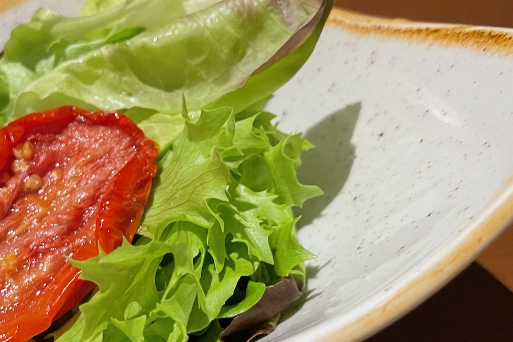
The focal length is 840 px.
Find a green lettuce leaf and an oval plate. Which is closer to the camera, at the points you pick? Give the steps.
Green lettuce leaf: pixel (181, 56), depth ≈ 19.0 cm
Oval plate: pixel (372, 222), depth ≈ 17.0 cm
Depths: 17.0 < 19.0
Closer to the camera: oval plate
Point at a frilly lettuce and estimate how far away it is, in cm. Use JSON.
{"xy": [190, 252], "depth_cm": 16.1}
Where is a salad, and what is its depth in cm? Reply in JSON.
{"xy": [110, 179], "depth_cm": 17.5}
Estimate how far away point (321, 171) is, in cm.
19.3
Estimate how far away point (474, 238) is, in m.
0.136
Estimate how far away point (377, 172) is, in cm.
17.9
